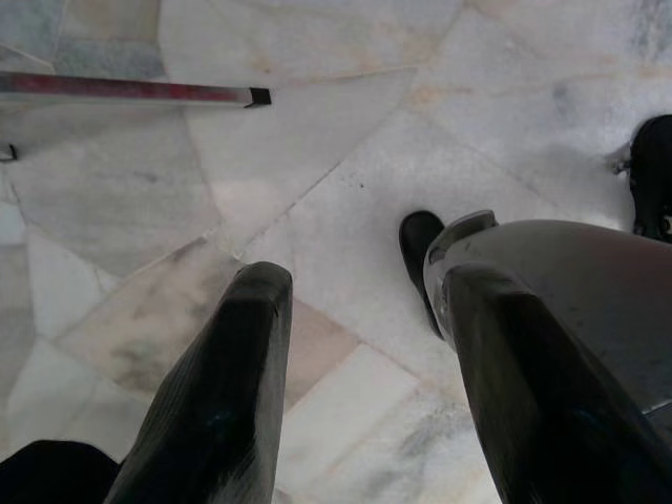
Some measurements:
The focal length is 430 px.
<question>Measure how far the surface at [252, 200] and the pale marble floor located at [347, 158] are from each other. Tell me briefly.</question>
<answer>Approximately 0.151 metres.</answer>
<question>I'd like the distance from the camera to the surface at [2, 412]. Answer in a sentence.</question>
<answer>The camera is 0.763 metres from the surface at [2, 412].</answer>
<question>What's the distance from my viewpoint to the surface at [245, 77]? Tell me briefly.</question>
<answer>About 0.595 metres from the camera.</answer>
